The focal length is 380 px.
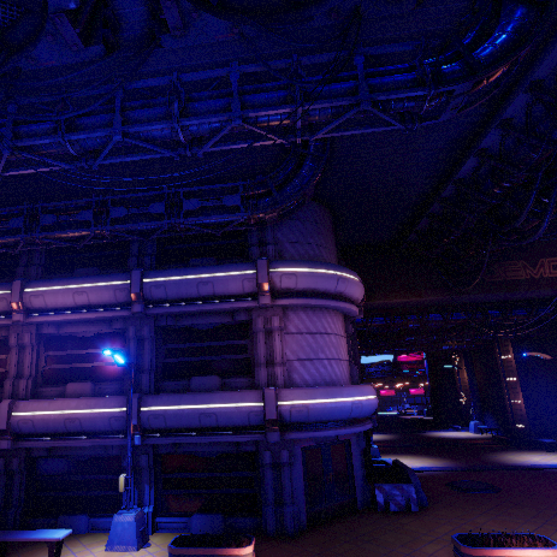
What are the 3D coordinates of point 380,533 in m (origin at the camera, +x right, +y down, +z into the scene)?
(3.25, 8.29, 12.58)

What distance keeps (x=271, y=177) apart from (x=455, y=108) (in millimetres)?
5647

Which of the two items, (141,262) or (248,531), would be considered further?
(141,262)

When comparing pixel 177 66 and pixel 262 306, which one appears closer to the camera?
pixel 177 66

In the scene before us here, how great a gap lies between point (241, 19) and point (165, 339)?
11109 mm

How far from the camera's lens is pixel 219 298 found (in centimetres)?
1441

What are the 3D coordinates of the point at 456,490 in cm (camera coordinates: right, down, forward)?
(768, 930, 1739)

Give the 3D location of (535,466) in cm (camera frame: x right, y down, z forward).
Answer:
(1356, 1006, 2167)

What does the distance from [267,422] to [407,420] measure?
1700 inches

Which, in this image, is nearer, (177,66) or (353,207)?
(177,66)

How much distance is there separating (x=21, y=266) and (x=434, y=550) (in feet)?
59.0

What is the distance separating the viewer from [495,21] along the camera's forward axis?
9.66 meters

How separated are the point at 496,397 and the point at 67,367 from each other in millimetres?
34382

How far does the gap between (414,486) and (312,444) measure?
481cm

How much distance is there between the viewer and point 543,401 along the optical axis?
2865 centimetres

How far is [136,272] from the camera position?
14.2m

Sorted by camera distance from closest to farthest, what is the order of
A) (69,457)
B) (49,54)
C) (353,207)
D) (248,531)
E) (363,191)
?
1. (49,54)
2. (248,531)
3. (69,457)
4. (363,191)
5. (353,207)

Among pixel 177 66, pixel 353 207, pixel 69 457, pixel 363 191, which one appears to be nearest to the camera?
pixel 177 66

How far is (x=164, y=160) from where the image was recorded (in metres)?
13.4

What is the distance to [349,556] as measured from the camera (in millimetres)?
10893

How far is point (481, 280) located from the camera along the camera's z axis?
22866 millimetres

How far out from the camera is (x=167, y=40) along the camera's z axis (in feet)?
25.0

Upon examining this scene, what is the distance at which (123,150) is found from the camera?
41.6 feet
